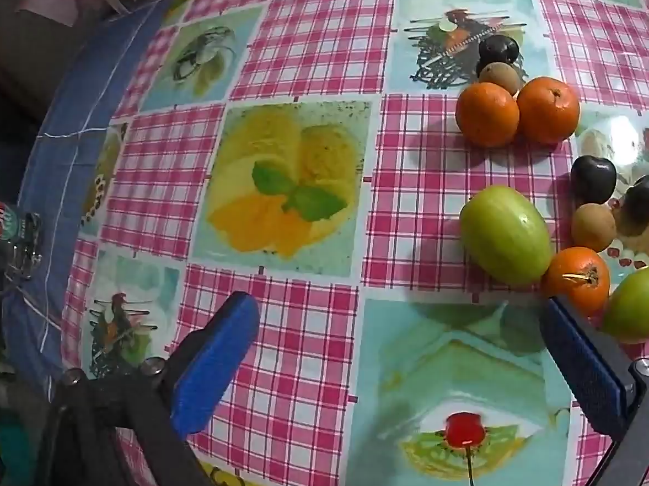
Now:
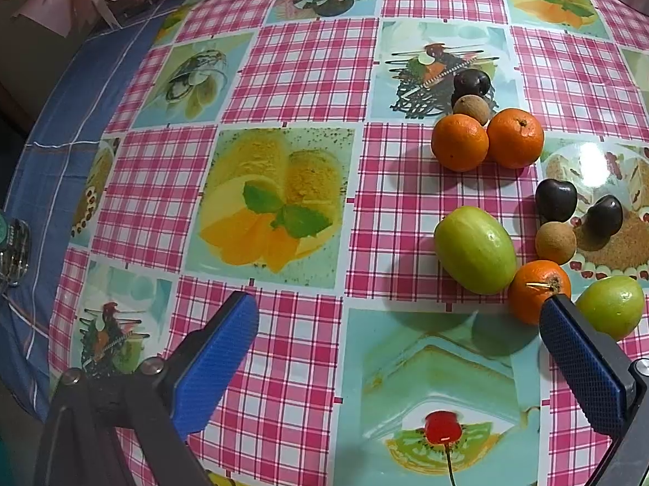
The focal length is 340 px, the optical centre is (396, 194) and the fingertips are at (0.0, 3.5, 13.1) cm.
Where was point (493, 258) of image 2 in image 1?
[525, 245]
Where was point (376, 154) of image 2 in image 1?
[396, 128]
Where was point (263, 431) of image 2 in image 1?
[273, 430]
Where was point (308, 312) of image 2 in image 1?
[321, 303]
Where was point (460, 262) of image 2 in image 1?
[488, 249]
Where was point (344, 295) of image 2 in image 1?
[360, 284]
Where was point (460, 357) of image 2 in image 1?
[486, 354]
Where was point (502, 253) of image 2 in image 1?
[536, 240]
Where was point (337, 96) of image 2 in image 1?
[352, 67]
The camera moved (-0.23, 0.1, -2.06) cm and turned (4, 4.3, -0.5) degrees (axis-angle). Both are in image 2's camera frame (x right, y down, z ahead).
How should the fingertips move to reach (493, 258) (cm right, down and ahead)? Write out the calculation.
Match in image 1: (525, 245)
Lens distortion: small
Corrected for the turn = (525, 245) rotated by (-4, -4.3, 0.5) degrees = (497, 269)
Parallax in y = 269 - 258 = 11 px
Pixels from centre = 269 - 194 = 75 px
Depth = (focal length × move down - pixels from centre × move ahead) / parallax = (340 × 0.1 - 75 × (-2.06)) / 11 = (34 - (-154.5)) / 11 = 188.5 / 11 = 17.1 cm
Right of the camera ≈ 5.1 cm
Down from the camera ≈ 3.3 cm
From the fingertips = (right, down, depth) - fingertips = (5.1, 3.3, 17.1) - (0.0, 3.5, 13.1) = (5.1, -0.2, 4.0) cm
Between the fingers? no
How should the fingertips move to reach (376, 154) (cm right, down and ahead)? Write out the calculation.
Match in image 1: (396, 128)
Lens distortion: small
Corrected for the turn = (396, 128) rotated by (-4, -4.3, 0.5) degrees = (371, 152)
Parallax in x = 371 - 376 = -5 px, too small to triangulate
Estimated depth ≈ 23.2 cm
Right of the camera = (x - centre x) × depth / focal length = (376 - 396) × 23.2 / 340 = -1.4 cm
Down from the camera = (y - centre y) × depth / focal length = (154 - 194) × 23.2 / 340 = -2.7 cm
From the fingertips = (right, down, depth) - fingertips = (-1.4, -2.7, 23.2) - (0.0, 3.5, 13.1) = (-1.4, -6.2, 10.1) cm
Between the fingers? no
